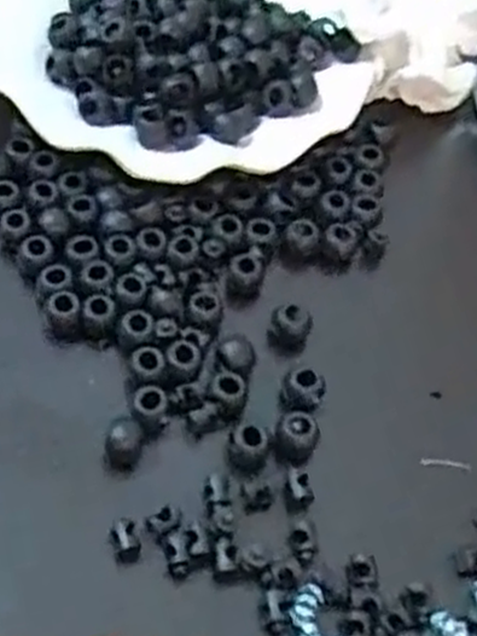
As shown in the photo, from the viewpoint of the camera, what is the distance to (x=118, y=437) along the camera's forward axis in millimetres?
321

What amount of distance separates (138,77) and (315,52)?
8.9 cm

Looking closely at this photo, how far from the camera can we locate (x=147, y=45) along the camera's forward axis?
410 millimetres

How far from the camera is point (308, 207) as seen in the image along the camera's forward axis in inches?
15.67

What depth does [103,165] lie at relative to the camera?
386mm

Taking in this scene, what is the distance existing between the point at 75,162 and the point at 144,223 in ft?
0.138

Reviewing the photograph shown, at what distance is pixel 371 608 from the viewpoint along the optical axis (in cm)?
30.6

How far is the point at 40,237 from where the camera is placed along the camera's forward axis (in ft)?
1.194

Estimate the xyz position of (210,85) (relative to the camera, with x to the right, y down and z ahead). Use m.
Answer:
(-0.013, -0.102, 0.408)

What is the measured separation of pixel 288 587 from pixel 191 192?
0.164 m

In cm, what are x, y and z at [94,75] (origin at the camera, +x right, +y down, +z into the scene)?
(-6.4, -10.7, 40.4)

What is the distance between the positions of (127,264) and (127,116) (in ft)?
0.250

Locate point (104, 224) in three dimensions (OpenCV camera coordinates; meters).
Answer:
(-0.055, -0.038, 0.372)

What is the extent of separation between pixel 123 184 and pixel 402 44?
143 mm

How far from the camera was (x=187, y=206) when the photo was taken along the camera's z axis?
384 mm

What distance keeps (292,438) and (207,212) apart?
0.341 feet

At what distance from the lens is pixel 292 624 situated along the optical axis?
0.301 m

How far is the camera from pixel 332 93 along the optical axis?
16.83 inches
